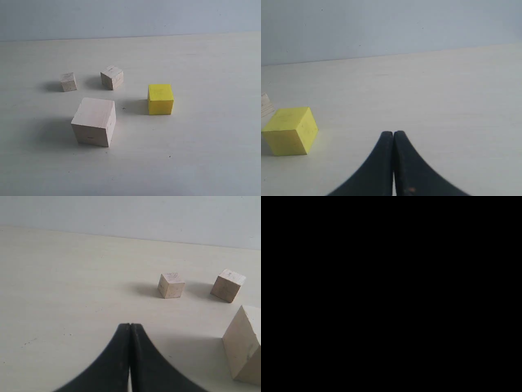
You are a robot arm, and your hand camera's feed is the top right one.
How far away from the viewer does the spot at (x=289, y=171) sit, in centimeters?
32.6cm
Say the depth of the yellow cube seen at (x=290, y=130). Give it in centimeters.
32.0cm
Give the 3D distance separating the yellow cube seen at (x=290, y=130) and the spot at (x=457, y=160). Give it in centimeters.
26.4cm
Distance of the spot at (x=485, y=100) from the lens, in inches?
16.6in
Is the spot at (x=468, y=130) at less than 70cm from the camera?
yes
